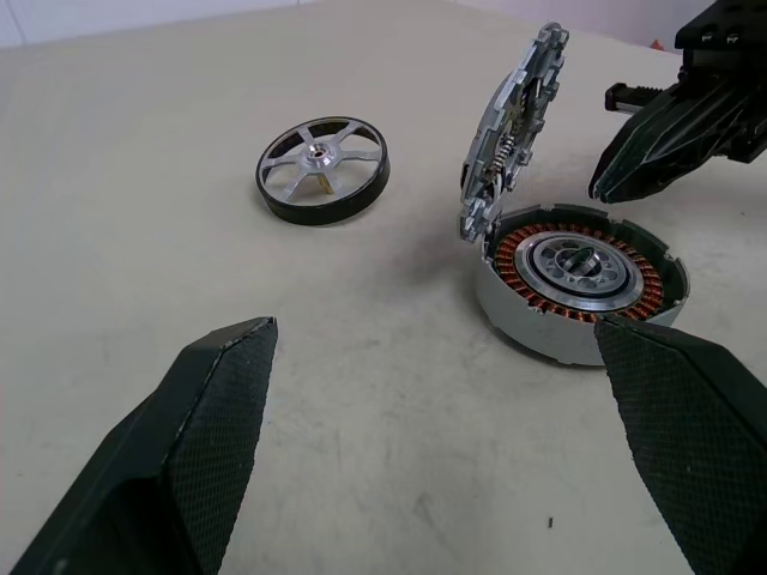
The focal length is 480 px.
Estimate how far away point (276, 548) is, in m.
0.140
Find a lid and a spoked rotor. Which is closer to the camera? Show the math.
Lid: at (515, 133), depth ≈ 17.7 cm
Spoked rotor: at (325, 171), depth ≈ 26.7 cm
Compare the depths: 17.7 < 26.7
Closer: lid
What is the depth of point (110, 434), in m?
0.064
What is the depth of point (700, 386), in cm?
6.9
